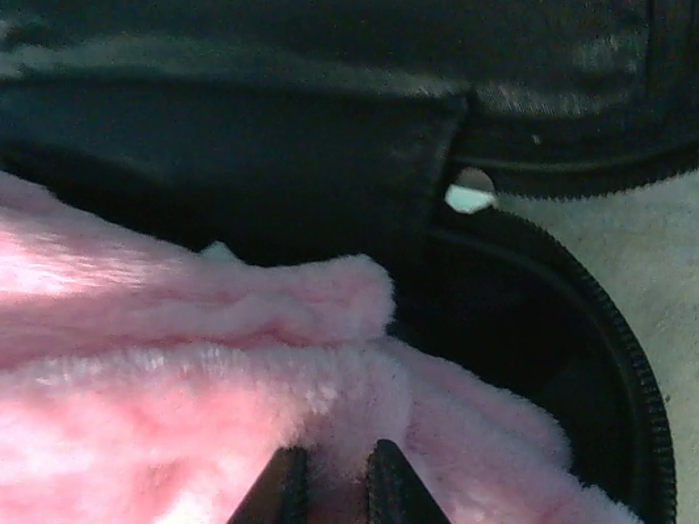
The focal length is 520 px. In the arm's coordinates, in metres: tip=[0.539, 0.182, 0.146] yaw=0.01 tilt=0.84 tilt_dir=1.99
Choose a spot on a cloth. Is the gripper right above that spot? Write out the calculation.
Cloth: at (109, 381)
Going straight down, the gripper lands at: (338, 467)
Error right in the picture ≈ -0.034 m
Error up in the picture ≈ 0.015 m
Picture right, in the arm's axes = (cos(yaw), sin(yaw)) = (cos(0.01), sin(0.01)) = (1.000, 0.010)
Picture up, in the arm's axes = (-sin(yaw), cos(yaw)) = (-0.010, 1.000)
Move = error right × picture right + error up × picture up = -0.034 × (1.000, 0.010) + 0.015 × (-0.010, 1.000) = (-0.034, 0.015) m
New position = tip + move = (0.539, 0.182) + (-0.034, 0.015) = (0.505, 0.197) m
Distance to move = √((-0.034)² + 0.015²) = 0.037 m
Lined up (within 0.02 m)? 0.037 ≥ 0.02, so no
